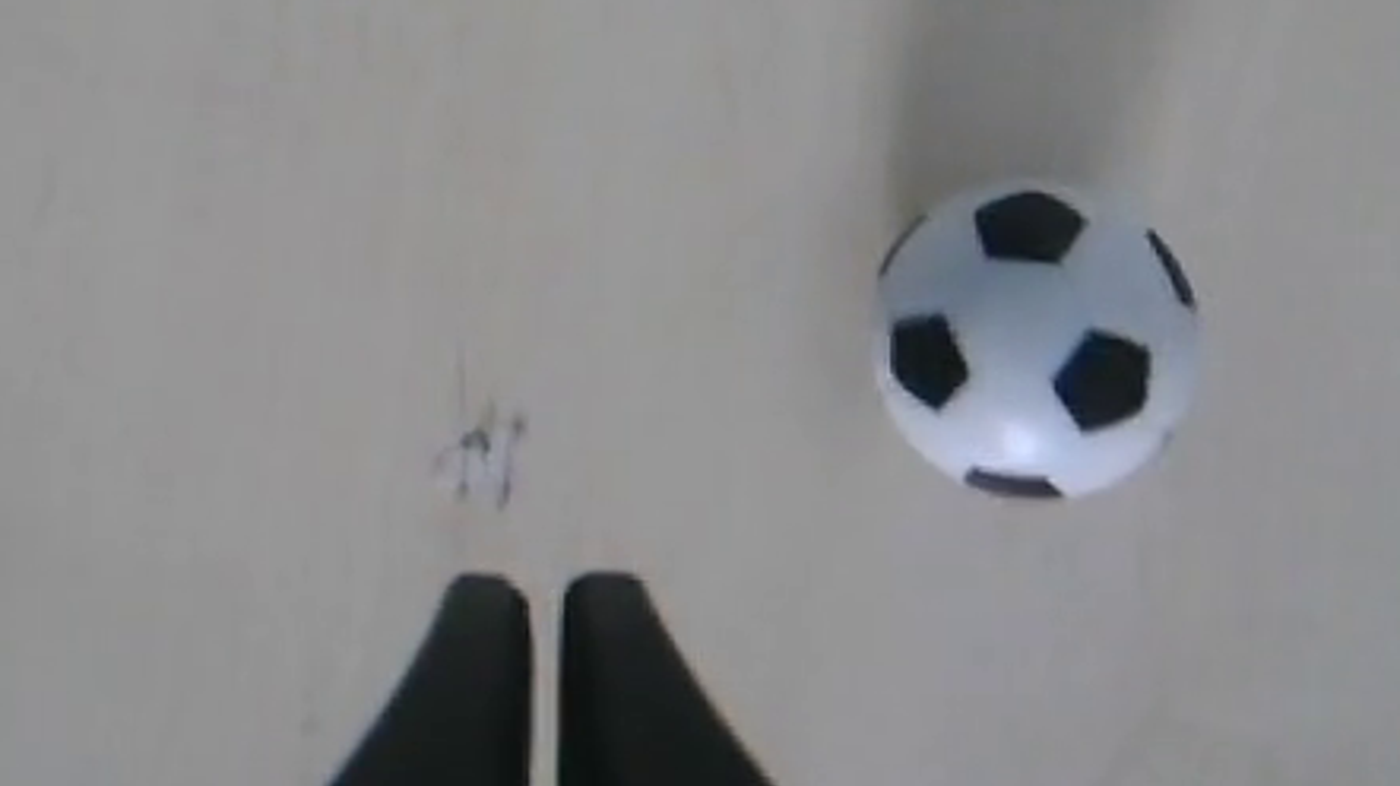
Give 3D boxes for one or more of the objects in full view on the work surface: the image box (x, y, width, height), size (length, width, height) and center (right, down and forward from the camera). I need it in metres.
1. black and white ball: [874, 181, 323, 317]; [0.032, 0.030, 0.034]; [0.033, -0.008, 0.181] m

